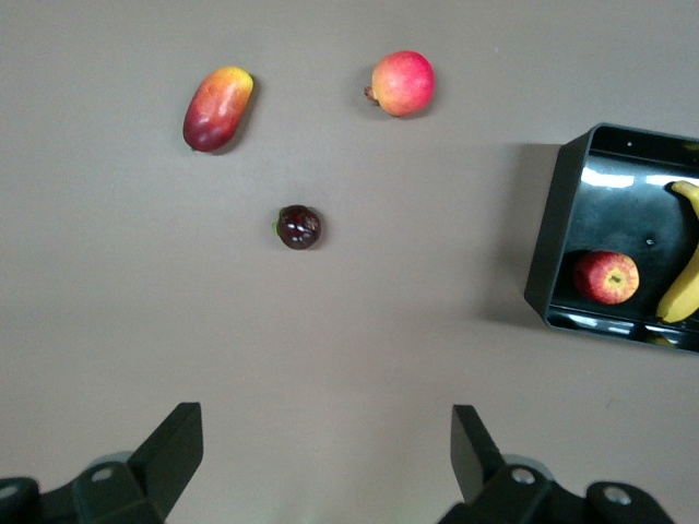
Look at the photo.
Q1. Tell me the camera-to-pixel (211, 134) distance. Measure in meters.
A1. 0.547 m

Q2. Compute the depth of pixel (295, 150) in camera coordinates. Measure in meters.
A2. 0.591 m

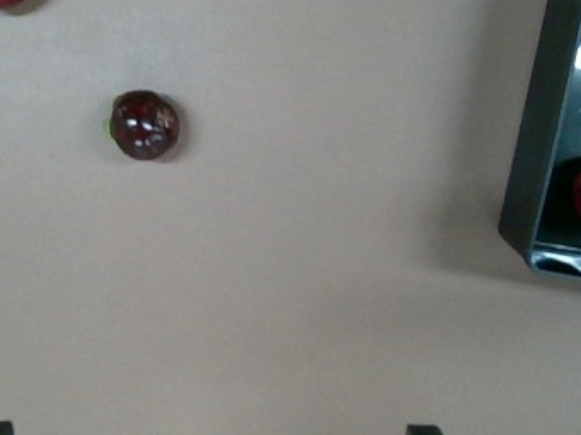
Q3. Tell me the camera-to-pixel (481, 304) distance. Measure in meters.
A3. 0.627 m

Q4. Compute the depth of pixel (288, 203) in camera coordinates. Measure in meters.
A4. 0.609 m

